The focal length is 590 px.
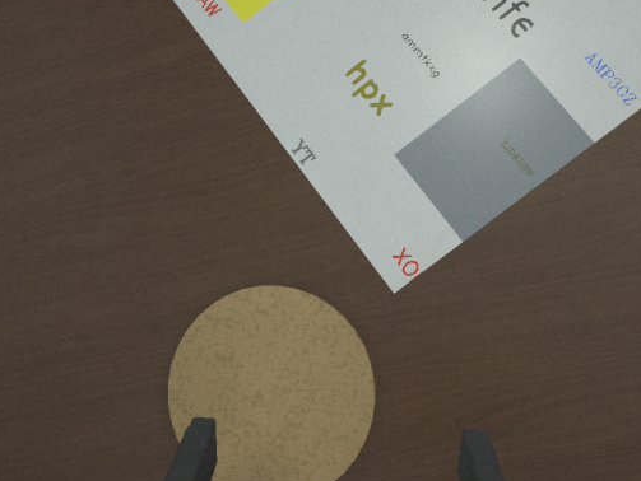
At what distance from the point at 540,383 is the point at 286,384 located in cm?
10.4

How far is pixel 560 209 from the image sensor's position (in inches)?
9.45

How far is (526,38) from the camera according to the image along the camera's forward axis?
0.249 metres

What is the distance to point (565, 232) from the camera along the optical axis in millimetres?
239

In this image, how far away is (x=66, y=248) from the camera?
0.280 meters

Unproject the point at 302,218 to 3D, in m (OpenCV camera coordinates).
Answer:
(-0.008, -0.010, 0.260)

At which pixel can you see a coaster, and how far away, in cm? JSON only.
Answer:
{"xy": [274, 391], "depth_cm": 25.1}

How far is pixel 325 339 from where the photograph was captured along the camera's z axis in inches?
9.82

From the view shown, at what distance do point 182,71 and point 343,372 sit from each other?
0.512ft

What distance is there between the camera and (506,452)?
235 millimetres

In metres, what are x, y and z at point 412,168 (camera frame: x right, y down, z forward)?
(0.040, -0.031, 0.253)

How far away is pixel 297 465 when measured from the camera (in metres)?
0.247

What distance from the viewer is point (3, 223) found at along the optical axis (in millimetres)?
288

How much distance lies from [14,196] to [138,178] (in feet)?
0.208
